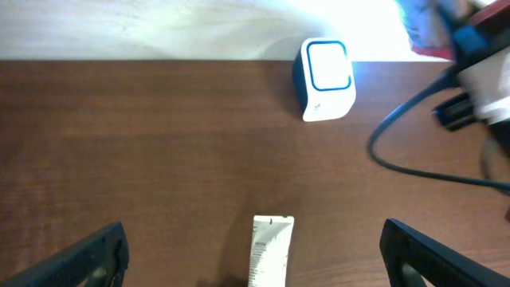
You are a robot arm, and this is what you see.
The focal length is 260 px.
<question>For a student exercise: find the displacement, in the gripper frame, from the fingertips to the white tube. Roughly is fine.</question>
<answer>Relative to the gripper's fingertips, the white tube is positioned 11 mm right, 215 mm down and 158 mm forward.</answer>
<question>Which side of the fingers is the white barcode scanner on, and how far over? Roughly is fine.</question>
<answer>The sideways correction needed to align the end effector with the white barcode scanner is 113 mm right.</answer>
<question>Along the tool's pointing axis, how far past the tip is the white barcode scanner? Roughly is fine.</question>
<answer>Along the tool axis, the white barcode scanner sits beyond the tool tip by 376 mm.</answer>
